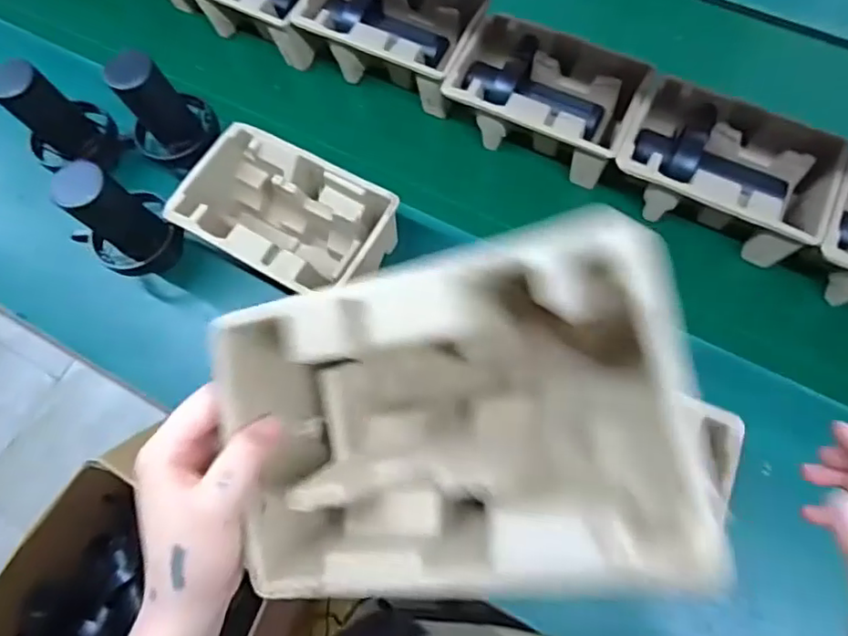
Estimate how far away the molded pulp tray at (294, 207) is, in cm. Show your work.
Endpoints: (193, 168), (382, 262)
Real size ≈ 24.4 cm
Apparent size = √((382 - 193)² + (262 - 168)²) = 211 px
Focal length ≈ 590 px
Distance = focal length × real size / apparent size = 590 × 24.4 / 211 = 68.2 cm
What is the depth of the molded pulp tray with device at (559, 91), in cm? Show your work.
Endpoints: (449, 66), (619, 134)
Real size ≈ 23.0 cm
Apparent size = √((619 - 449)² + (134 - 66)²) = 183 px
Distance = focal length × real size / apparent size = 590 × 23.0 / 183 = 74.2 cm
